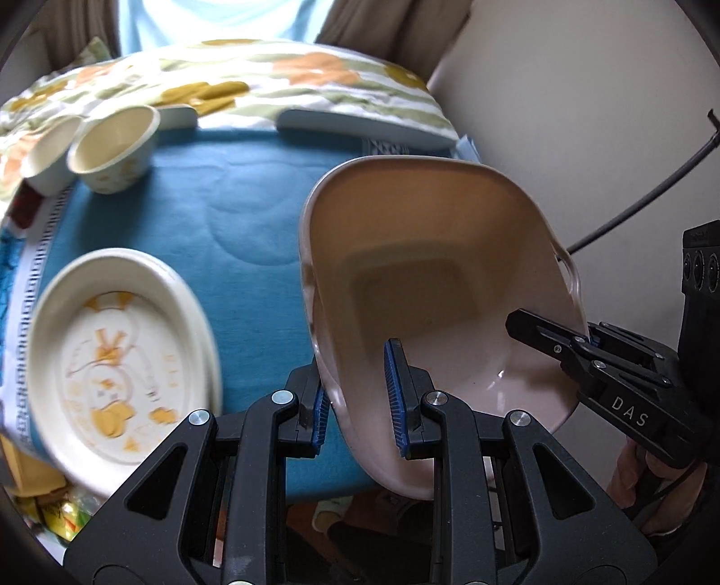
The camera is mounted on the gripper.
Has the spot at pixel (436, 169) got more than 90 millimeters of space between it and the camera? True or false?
True.
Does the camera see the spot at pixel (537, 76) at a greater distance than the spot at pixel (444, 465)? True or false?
True.
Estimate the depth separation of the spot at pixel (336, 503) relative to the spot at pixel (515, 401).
496 millimeters.
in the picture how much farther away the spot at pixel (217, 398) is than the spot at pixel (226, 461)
83 millimeters.
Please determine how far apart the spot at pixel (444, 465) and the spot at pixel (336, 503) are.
877 millimeters.
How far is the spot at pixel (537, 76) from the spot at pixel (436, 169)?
869 millimeters.
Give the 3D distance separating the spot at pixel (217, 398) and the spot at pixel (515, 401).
184 millimeters.
